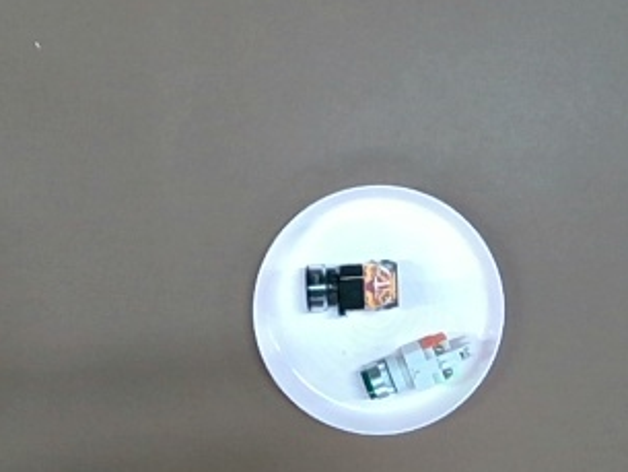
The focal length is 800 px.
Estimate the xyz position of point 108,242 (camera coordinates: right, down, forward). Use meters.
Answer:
(-0.156, 0.006, 0.608)

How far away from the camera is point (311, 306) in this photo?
1.945 ft

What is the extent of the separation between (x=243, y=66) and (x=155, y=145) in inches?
3.45

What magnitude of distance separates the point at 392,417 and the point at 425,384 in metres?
0.036

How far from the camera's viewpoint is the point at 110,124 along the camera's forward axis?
607 mm

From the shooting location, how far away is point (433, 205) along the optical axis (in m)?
0.587

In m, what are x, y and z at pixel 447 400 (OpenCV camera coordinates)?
(0.099, 0.122, 0.580)

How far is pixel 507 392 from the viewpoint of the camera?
597 mm

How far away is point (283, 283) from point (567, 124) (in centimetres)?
24.0

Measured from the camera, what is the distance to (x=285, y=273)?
0.596 m

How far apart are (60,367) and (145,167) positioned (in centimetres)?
16.7

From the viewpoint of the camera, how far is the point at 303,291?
23.48 inches

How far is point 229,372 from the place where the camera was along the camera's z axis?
1.988 ft

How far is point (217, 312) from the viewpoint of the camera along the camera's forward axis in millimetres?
606

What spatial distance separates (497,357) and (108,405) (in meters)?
0.301

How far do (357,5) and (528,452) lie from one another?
0.358 metres

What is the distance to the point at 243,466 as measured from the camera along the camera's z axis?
0.607 m

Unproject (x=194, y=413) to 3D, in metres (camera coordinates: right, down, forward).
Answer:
(-0.092, 0.137, 0.608)
